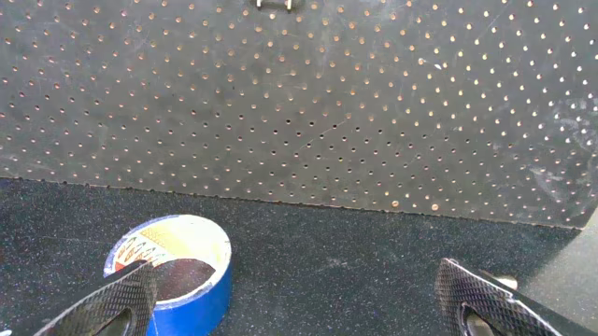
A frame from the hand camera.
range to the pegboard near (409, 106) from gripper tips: 27.7 centimeters
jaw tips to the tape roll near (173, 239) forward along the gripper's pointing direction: 13.6 centimeters
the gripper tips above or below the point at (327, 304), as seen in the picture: Above
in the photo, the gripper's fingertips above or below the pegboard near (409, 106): Below
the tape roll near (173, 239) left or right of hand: Left
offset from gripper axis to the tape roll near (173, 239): Left by 11.4 centimeters and down by 11.0 centimeters
